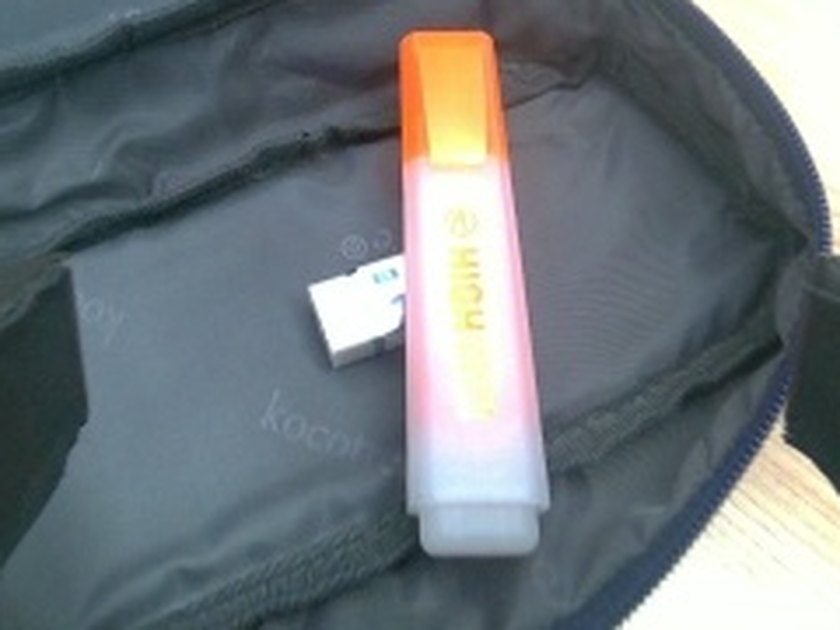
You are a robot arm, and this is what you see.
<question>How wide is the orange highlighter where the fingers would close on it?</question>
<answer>About 23 mm, judging by the image.</answer>
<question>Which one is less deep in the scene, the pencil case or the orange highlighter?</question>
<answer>The orange highlighter sits closer.</answer>
